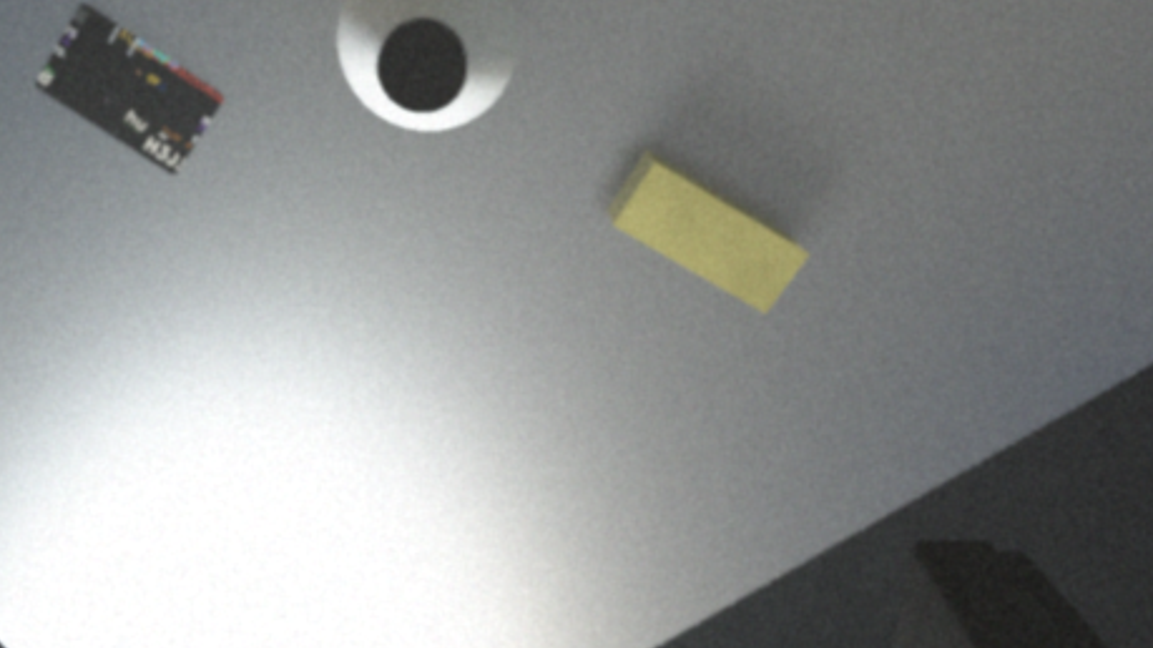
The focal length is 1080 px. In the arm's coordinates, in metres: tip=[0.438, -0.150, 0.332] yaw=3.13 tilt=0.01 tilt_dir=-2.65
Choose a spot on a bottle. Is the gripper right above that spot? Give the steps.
Bottle: pixel (428, 46)
Spot straight below the gripper: (435, 80)
Offset right in the picture ≈ -0.003 m
Offset up in the picture ≈ 0.011 m
Picture right, in the arm's axes = (cos(yaw), sin(yaw)) = (cos(3.13), sin(3.13)) = (-1.000, 0.012)
Picture up, in the arm's axes = (-sin(yaw), cos(yaw)) = (-0.012, -1.000)
Move = offset right × picture right + offset up × picture up = -0.003 × (-1.000, 0.012) + 0.011 × (-0.012, -1.000) = (0.003, -0.011) m
Goal = tip + move = (0.438, -0.150) + (0.003, -0.011) = (0.441, -0.161) m
Distance to move = √(0.003² + (-0.011)²) = 0.011 m
Lined up (within 0.02 m)? 0.011 < 0.02, so yes
